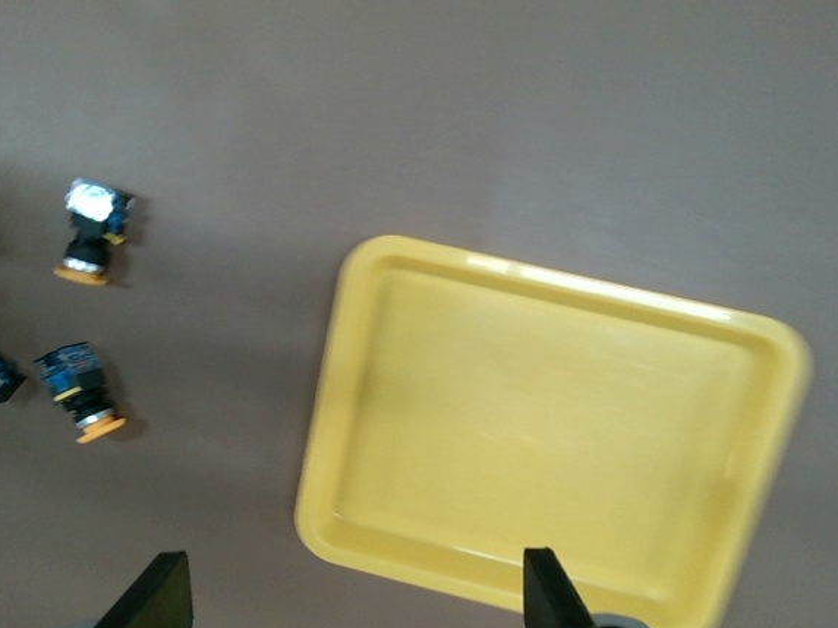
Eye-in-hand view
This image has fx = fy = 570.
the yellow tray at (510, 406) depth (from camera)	44.7 centimetres
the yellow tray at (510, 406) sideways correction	10.5 centimetres right
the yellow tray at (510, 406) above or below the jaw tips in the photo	above
